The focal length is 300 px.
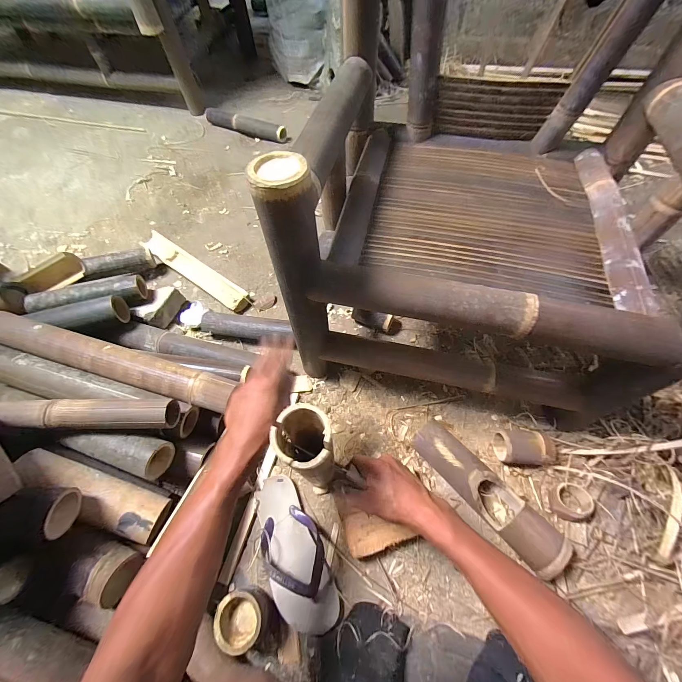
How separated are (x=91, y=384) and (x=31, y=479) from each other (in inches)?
7.99

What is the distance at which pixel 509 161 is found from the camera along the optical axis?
0.637 m

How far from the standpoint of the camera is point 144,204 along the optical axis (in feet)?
3.793

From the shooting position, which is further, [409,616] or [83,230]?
[83,230]

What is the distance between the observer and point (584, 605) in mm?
517

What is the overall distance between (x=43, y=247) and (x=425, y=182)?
126.2cm

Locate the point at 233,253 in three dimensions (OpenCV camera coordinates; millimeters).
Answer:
(-354, -289, 999)

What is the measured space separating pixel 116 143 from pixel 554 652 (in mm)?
1965

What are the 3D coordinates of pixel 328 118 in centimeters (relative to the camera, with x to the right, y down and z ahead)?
(-1.9, -34.0, 46.4)

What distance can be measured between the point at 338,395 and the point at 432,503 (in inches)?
14.63

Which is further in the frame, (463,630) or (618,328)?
(463,630)

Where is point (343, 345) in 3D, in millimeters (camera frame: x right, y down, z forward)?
(5, 10, 633)

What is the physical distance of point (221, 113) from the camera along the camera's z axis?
1394mm

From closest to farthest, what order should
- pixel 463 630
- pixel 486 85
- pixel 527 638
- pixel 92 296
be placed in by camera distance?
pixel 527 638 < pixel 463 630 < pixel 486 85 < pixel 92 296

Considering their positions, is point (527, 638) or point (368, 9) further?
point (368, 9)

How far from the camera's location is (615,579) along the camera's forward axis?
1.748ft

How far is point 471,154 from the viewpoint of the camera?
64.5 centimetres

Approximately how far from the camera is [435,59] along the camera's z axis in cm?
57.3

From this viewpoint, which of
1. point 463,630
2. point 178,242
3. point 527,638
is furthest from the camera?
point 178,242

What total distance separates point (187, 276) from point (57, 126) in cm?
126.6

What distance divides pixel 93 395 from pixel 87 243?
2.386ft

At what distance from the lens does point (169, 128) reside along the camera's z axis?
4.620ft

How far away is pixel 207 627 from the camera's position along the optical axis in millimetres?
454
